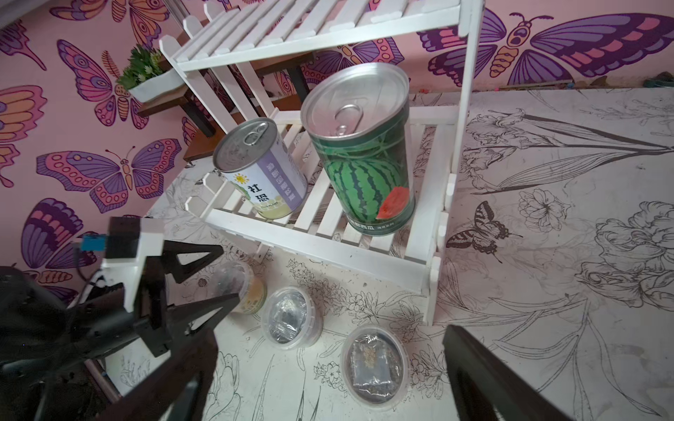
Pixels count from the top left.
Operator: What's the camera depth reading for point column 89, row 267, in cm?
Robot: 61.0 cm.
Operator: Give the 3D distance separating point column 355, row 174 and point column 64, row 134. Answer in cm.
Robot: 72.5 cm.
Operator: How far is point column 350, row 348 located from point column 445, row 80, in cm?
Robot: 53.6 cm.
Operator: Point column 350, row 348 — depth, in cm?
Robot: 25.2 cm.
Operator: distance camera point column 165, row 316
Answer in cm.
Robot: 25.3 cm.
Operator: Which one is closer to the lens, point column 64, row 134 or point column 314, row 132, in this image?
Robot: Point column 314, row 132.
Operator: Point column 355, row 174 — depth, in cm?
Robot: 16.7 cm.
